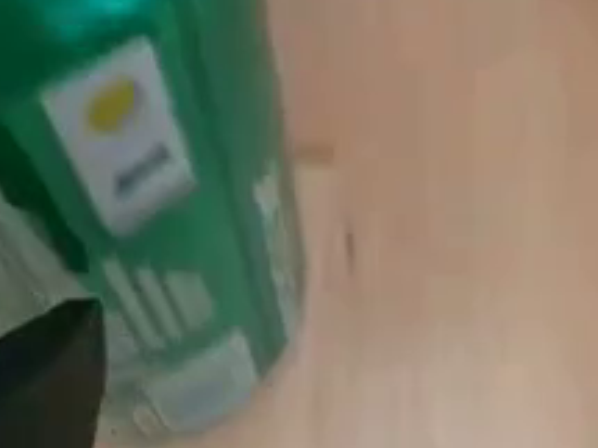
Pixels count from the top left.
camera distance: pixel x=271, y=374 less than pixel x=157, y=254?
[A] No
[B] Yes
[A]
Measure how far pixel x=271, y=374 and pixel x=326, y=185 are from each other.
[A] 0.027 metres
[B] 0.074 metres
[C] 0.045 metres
[C]
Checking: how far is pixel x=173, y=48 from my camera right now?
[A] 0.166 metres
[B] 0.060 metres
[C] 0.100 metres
[C]
